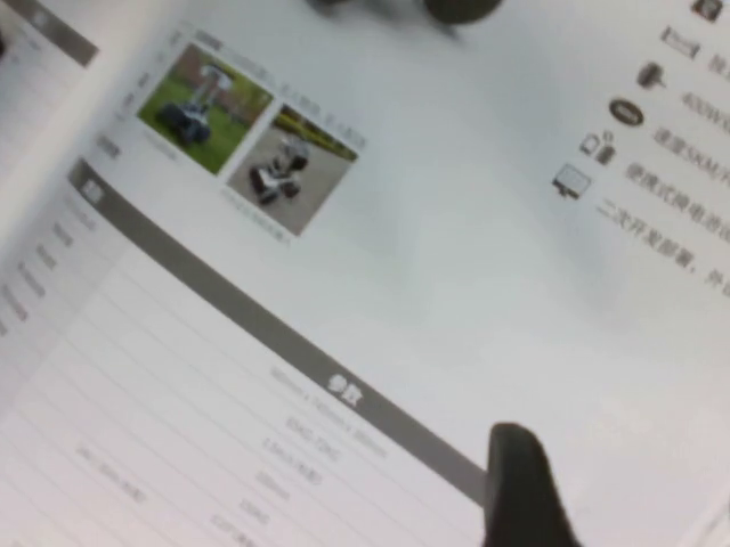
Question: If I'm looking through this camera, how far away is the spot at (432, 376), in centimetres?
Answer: Maybe 17.2 cm.

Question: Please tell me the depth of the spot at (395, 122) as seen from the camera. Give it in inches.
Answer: The depth is 7.1 in.

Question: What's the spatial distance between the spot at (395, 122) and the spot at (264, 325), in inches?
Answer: About 2.5 in, straight-line.

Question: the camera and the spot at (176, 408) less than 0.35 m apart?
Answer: yes

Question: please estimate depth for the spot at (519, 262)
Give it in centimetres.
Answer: It's about 17.0 cm away.

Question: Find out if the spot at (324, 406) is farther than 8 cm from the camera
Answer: yes

